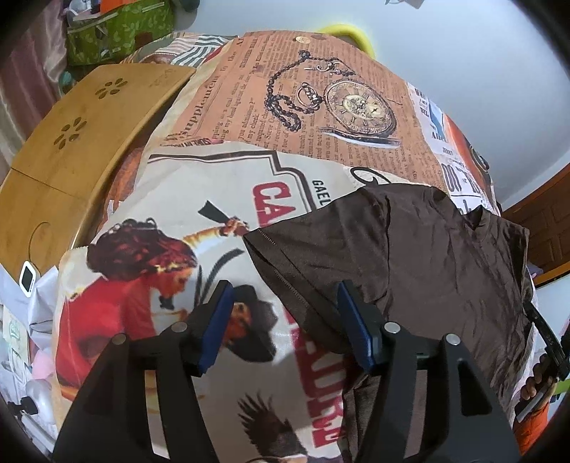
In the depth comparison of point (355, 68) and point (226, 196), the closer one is point (226, 196).
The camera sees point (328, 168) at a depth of 0.250 m.
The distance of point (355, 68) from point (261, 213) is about 0.392 m.
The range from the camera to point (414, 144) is 0.312 m.
